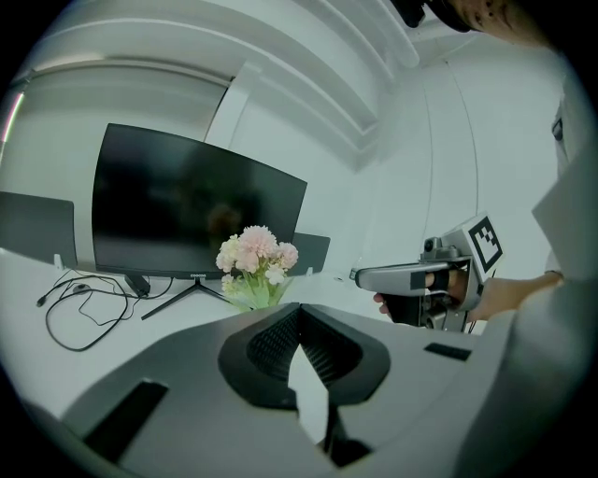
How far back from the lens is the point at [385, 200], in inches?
36
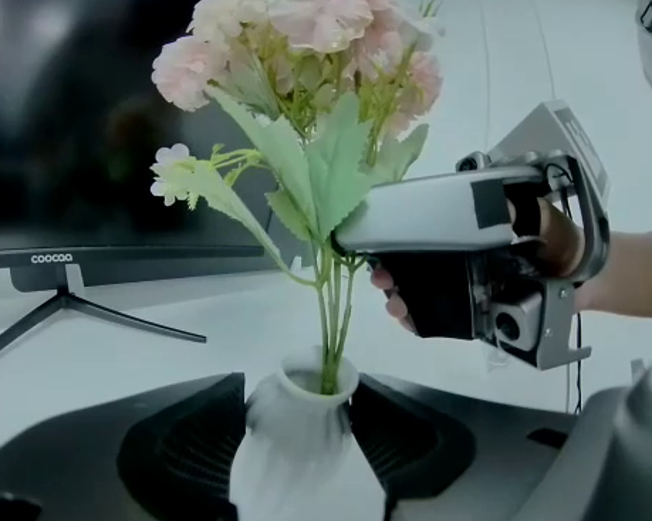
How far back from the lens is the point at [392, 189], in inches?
3
